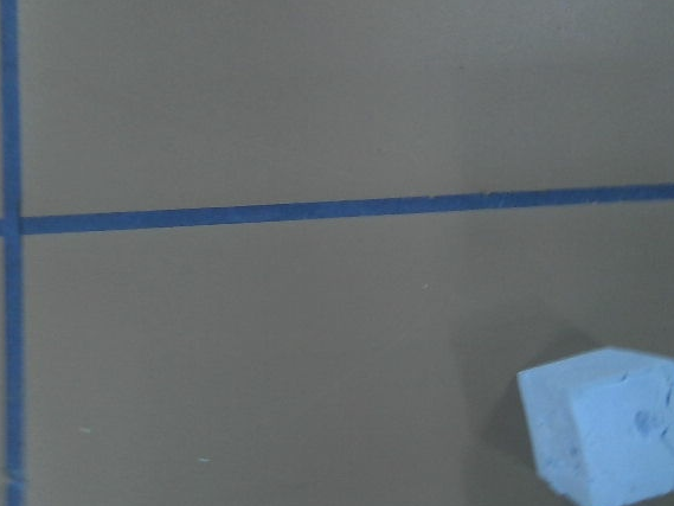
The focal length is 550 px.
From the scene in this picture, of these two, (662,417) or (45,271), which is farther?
(45,271)

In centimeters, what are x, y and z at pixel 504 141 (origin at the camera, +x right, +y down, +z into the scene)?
(10.1, -6.7, 33.3)

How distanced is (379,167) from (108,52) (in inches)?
6.64

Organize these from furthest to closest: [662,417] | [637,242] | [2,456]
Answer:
1. [637,242]
2. [2,456]
3. [662,417]

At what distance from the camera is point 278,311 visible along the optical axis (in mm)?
316

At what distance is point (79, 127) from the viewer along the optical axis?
1.030ft

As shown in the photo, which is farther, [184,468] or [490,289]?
[490,289]

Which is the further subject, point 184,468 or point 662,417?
point 184,468

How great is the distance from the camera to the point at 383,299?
1.054 ft

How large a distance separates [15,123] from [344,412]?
246 mm

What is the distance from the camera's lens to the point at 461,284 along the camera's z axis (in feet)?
1.07

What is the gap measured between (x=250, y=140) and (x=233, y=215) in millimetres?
45

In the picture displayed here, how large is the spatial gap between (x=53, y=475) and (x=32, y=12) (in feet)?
0.85

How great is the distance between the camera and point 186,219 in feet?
1.03

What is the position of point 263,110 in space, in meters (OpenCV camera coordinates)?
(-0.043, -0.083, 0.323)

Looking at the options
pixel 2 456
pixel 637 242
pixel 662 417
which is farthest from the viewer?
pixel 637 242

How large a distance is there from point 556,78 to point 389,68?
104 mm

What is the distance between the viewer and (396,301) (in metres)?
0.32

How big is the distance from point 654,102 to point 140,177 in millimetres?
316

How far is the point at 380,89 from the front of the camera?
0.33 metres

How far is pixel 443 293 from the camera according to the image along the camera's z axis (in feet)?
1.06

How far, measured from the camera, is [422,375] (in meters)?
0.32

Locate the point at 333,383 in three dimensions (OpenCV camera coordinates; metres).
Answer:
(-0.002, 0.075, 0.316)
